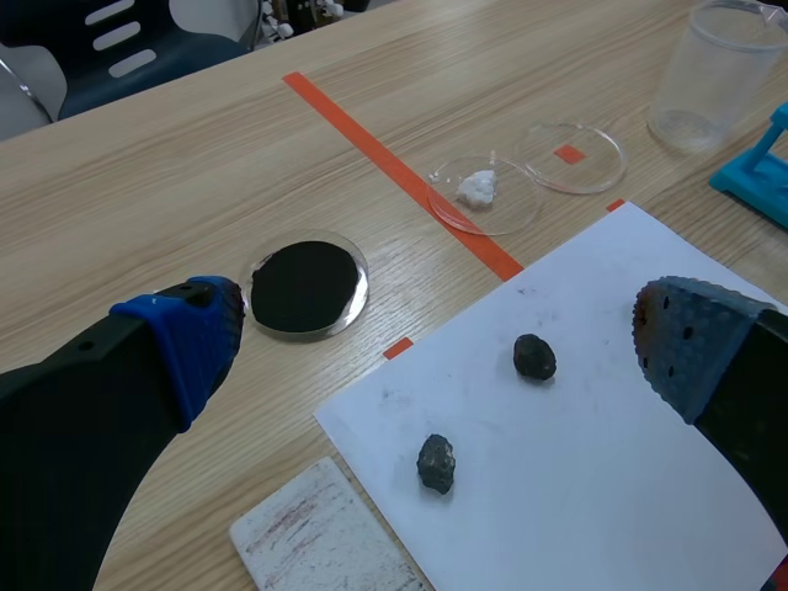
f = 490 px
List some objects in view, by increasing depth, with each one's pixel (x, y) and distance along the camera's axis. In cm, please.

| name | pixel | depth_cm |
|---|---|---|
| dark rock | [436, 466] | 25.0 |
| white paper sheet | [587, 480] | 26.4 |
| dark rock | [533, 358] | 29.1 |
| clear glass petri dish | [358, 292] | 33.4 |
| petri dish with black powder | [302, 286] | 33.6 |
| clear plastic beaker | [728, 48] | 35.5 |
| clear glass petri dish | [477, 195] | 37.6 |
| white chunk | [478, 191] | 37.7 |
| blue plastic stand | [759, 177] | 38.0 |
| clear glass petri dish | [569, 158] | 42.1 |
| dark blue chair | [59, 26] | 95.8 |

